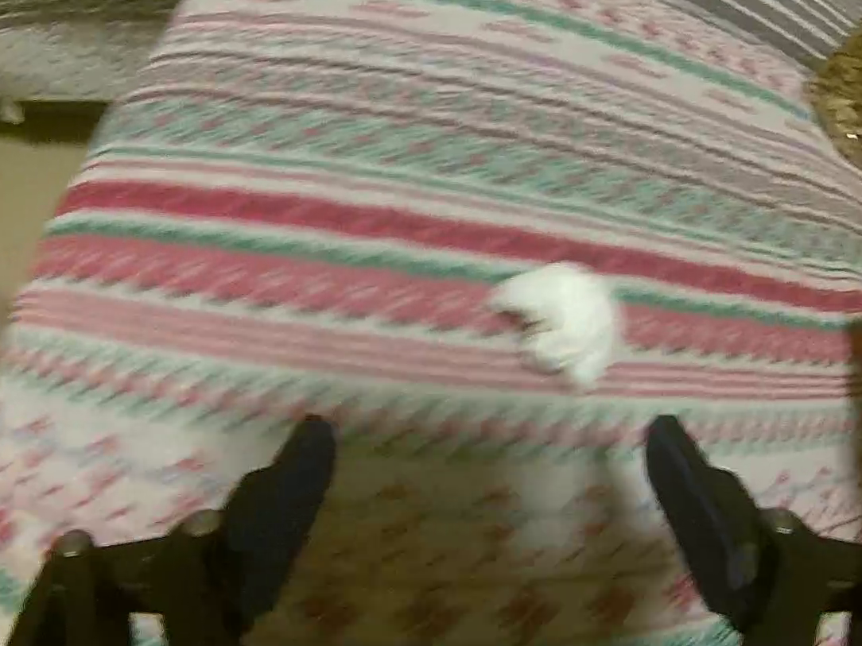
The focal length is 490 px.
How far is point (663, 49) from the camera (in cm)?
27.0
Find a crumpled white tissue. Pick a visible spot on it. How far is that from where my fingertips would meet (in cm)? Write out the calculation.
Where the fingertips would meet: pixel (489, 426), depth: about 13.1 cm
Crumpled white tissue: pixel (561, 327), depth: about 14.6 cm
Ahead = object depth - fingertip depth = 14.6 - 13.1 = 1.5 cm
Right of the fingertips: about 2.2 cm
Down from the fingertips: about -2.6 cm
Straight-line distance = sqrt(ahead^2 + right^2 + down^2) = sqrt(1.5^2 + 2.2^2 + (-2.6)^2) = 3.7 cm
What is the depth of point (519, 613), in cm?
12.1
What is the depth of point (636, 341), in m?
0.172
